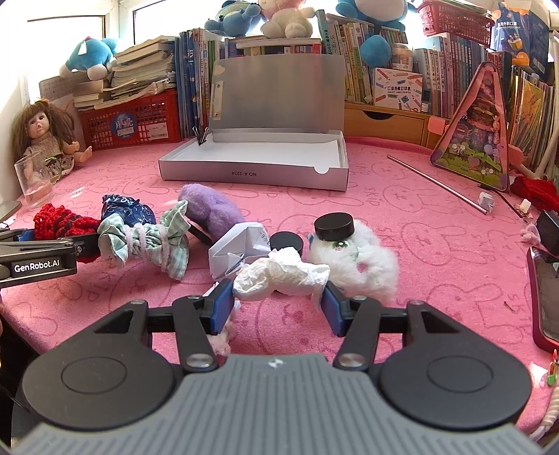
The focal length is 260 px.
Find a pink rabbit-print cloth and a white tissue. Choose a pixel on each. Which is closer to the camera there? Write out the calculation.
Pink rabbit-print cloth: pixel (463, 259), depth ≈ 23.0 cm
White tissue: pixel (282, 272), depth ≈ 13.4 cm
Depths: 13.4 < 23.0
Closer to the camera: white tissue
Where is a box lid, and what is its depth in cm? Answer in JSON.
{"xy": [282, 90], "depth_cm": 54.2}
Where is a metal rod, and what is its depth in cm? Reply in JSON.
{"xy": [389, 157], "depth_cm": 48.7}
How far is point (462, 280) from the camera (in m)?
0.20
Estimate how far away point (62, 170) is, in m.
0.48
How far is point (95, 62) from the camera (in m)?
0.50
